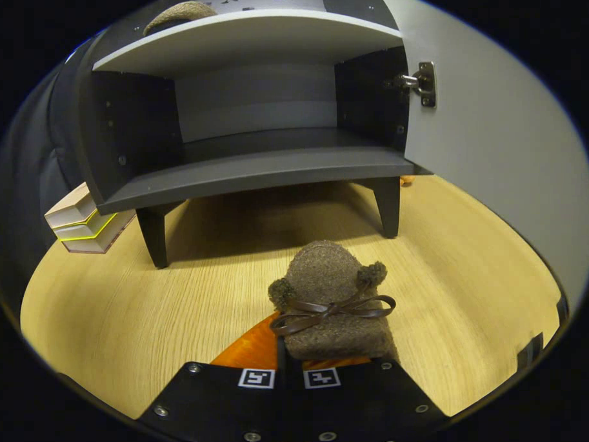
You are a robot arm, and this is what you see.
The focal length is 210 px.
Say which is more distant from the camera: the spot at <202, 110> or the shoe cabinet located at <256, 161>.
A) the spot at <202, 110> B) the shoe cabinet located at <256, 161>
A)
Say which is more distant from the camera: the spot at <258, 91> or the light wood desk located at <128, 322>.
A) the light wood desk located at <128, 322> B) the spot at <258, 91>
B)
Say which is more distant from the camera: the spot at <260, 200> or the spot at <251, 375>.
A) the spot at <260, 200> B) the spot at <251, 375>
A)
Say which is more distant from the camera: the spot at <229, 378> or the spot at <193, 146>.
A) the spot at <193, 146> B) the spot at <229, 378>
A)
So how far away from us is the spot at <274, 75> in this picture?
A) 211 mm B) 323 mm
B)
Please estimate how far the light wood desk located at <128, 322> lies from the shoe cabinet located at <256, 161>.
A) 251 mm B) 167 mm
A)
